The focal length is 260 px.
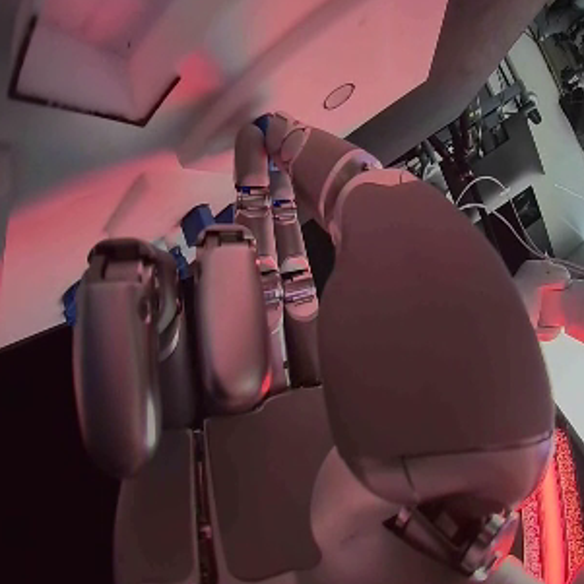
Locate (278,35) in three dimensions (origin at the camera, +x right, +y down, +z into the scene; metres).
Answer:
(-0.008, -0.075, 0.078)

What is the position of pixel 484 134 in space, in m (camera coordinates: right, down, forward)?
(1.053, -0.668, 1.060)

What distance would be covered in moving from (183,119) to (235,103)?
24 mm

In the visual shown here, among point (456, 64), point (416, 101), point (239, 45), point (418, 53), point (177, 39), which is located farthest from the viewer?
point (416, 101)

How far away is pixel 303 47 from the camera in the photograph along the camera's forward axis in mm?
84

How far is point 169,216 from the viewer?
164mm

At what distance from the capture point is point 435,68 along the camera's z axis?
0.18m

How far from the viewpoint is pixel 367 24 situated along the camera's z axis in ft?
0.29

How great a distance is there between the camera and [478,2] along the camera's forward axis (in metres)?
0.10

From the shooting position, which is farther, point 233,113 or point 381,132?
point 381,132

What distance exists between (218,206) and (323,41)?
13.3cm

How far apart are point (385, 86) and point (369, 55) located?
61 mm

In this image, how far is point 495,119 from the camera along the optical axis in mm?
1000

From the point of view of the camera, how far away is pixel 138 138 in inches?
3.61

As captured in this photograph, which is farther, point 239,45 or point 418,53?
point 418,53

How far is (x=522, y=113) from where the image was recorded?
89.3 centimetres

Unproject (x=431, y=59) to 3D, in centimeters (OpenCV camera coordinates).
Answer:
(10.9, -14.7, 15.1)

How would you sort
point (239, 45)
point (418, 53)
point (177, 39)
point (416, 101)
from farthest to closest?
point (416, 101)
point (418, 53)
point (239, 45)
point (177, 39)

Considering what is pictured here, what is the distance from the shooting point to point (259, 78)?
0.301 feet

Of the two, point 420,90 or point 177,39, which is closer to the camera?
point 177,39

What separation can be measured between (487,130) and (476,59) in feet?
4.23

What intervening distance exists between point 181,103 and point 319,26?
2.35 inches
